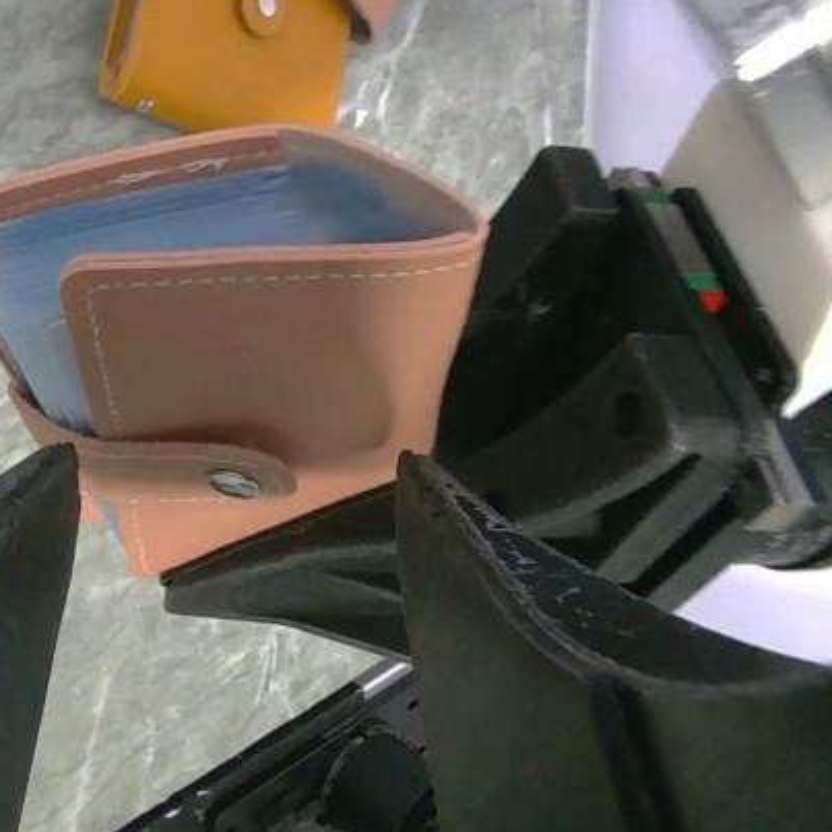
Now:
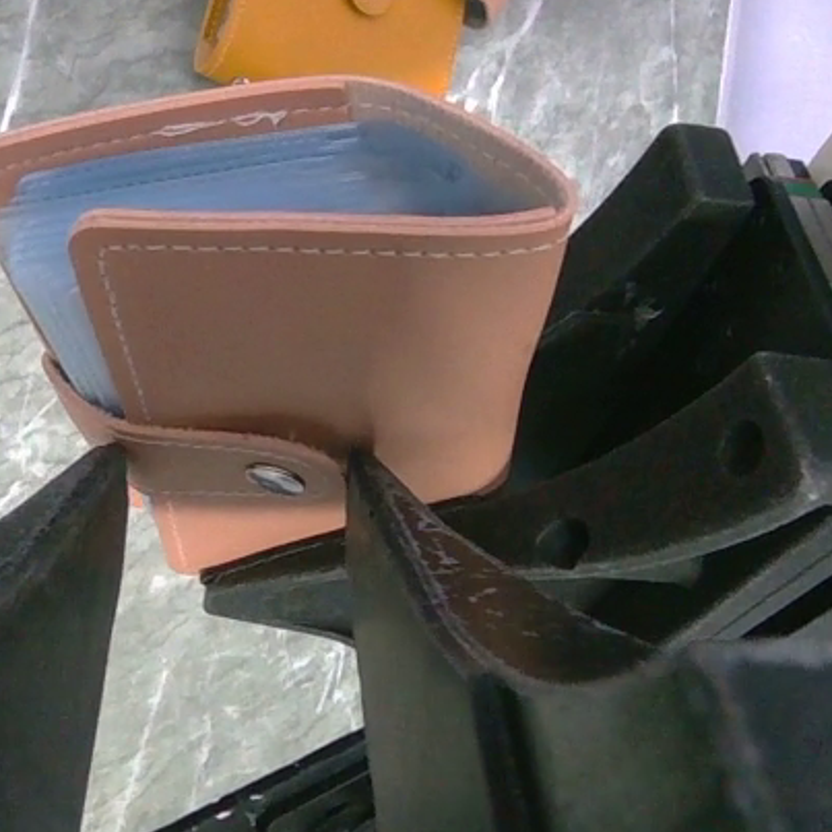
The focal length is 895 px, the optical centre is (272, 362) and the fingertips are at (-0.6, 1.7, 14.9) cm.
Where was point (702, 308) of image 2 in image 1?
[583, 301]
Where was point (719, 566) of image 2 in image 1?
[614, 516]
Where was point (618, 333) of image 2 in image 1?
[515, 327]
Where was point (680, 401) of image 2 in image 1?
[571, 381]
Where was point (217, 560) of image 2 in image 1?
[177, 561]
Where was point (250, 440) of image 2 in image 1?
[210, 449]
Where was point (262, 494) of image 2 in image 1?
[220, 498]
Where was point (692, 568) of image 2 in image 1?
[593, 521]
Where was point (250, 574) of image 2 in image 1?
[208, 571]
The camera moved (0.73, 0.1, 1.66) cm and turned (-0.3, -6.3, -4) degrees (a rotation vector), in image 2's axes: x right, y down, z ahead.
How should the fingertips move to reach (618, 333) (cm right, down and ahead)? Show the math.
Same point in image 1: (515, 327)
Lens distortion: small
With the camera's turn undone = (515, 327) rotated by (0.3, 6.3, 4) degrees = (626, 342)
Parallax in y = 342 - 333 = 9 px, too small to triangulate
Depth ~ 16.1 cm
Right of the camera = (x - centre x) * depth / focal length = (618 - 272) * 16.1 / 895 = 6.2 cm
Down from the camera = (y - centre y) * depth / focal length = (333 - 362) * 16.1 / 895 = -0.5 cm
From the fingertips = (right, down, depth) - fingertips = (6.2, -0.5, 16.1) - (-0.6, 1.7, 14.9) = (6.8, -2.2, 1.2) cm
Between the fingers? no
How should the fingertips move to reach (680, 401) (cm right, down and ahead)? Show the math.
Same point in image 1: (571, 381)
Lens distortion: small
With the camera's turn undone = (571, 381) rotated by (0.3, 6.3, 4) degrees = (683, 402)
Parallax in x = 683 - 680 = 3 px, too small to triangulate
Depth ~ 15.7 cm
Right of the camera = (x - centre x) * depth / focal length = (680 - 272) * 15.7 / 895 = 7.2 cm
Down from the camera = (y - centre y) * depth / focal length = (401 - 362) * 15.7 / 895 = 0.7 cm
From the fingertips = (right, down, depth) - fingertips = (7.2, 0.7, 15.7) - (-0.6, 1.7, 14.9) = (7.8, -1.0, 0.8) cm
Between the fingers? no
